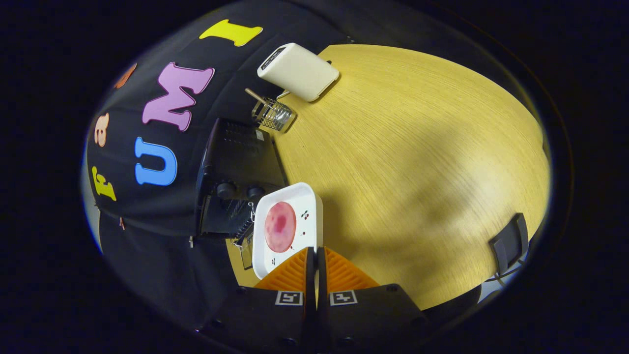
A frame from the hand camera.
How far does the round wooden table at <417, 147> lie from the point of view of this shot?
7.3 inches.
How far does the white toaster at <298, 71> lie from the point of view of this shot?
9.9 inches.
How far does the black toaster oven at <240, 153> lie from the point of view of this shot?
12.5 inches.
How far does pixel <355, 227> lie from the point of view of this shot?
9.4 inches.
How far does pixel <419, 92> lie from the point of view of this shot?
7.0 inches.
